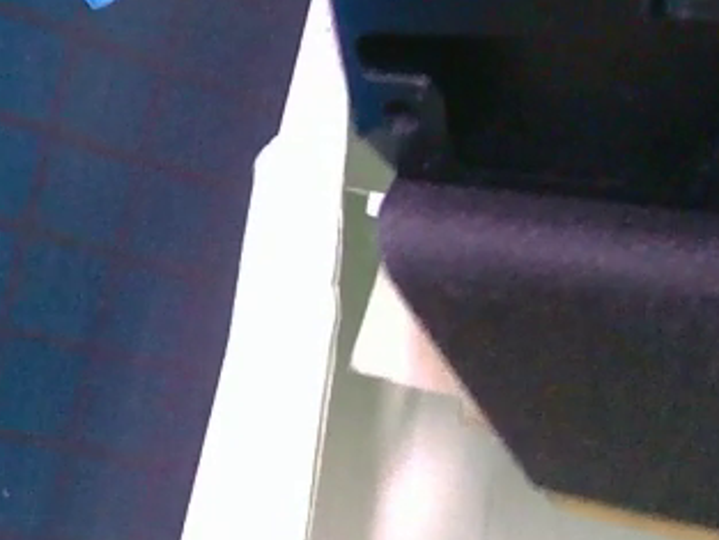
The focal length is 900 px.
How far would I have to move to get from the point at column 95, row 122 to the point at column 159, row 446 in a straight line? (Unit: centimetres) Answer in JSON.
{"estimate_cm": 12.8}
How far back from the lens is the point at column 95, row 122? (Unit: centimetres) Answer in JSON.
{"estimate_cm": 33.3}
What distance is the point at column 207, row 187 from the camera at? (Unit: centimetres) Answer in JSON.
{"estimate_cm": 35.6}
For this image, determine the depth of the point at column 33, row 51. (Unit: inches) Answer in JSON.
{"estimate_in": 12.6}
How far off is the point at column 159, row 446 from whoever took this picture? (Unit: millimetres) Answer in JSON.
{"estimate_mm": 346}
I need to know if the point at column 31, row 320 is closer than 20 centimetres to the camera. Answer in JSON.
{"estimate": false}
